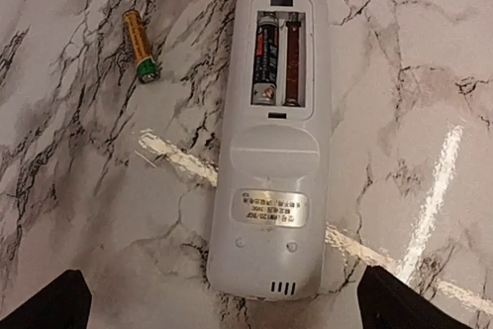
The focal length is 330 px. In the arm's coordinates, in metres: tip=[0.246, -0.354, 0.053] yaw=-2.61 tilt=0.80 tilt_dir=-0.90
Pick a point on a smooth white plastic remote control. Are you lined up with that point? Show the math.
Smooth white plastic remote control: at (271, 201)
Spot straight below the gripper: (232, 284)
Gap right in the picture ~ 0.016 m
Gap up in the picture ~ 0.030 m
Picture right, in the arm's axes = (cos(yaw), sin(yaw)) = (cos(-2.61), sin(-2.61)) = (-0.862, -0.507)
Picture up, in the arm's axes = (-sin(yaw), cos(yaw)) = (0.507, -0.862)
Move = gap right * picture right + gap up * picture up = 0.016 * (-0.862, -0.507) + 0.030 * (0.507, -0.862) = (0.001, -0.034) m
New position = tip + move = (0.246, -0.354) + (0.001, -0.034) = (0.247, -0.388) m
Length of the move = sqrt(0.001**2 + (-0.034)**2) = 0.034 m
Lined up (within 0.02 m)? 0.034 >= 0.02, so no
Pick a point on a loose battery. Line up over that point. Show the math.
Loose battery: at (140, 45)
Spot straight below the gripper: (232, 284)
Gap right in the picture ~ -0.043 m
Gap up in the picture ~ 0.109 m
Picture right, in the arm's axes = (cos(yaw), sin(yaw)) = (cos(-2.61), sin(-2.61)) = (-0.862, -0.507)
Picture up, in the arm's axes = (-sin(yaw), cos(yaw)) = (0.507, -0.862)
Move = gap right * picture right + gap up * picture up = -0.043 * (-0.862, -0.507) + 0.109 * (0.507, -0.862) = (0.092, -0.072) m
New position = tip + move = (0.246, -0.354) + (0.092, -0.072) = (0.338, -0.426) m
Length of the move = sqrt(0.092**2 + (-0.072)**2) = 0.117 m
Lined up before the move (within 0.02 m)? 0.117 >= 0.02, so no
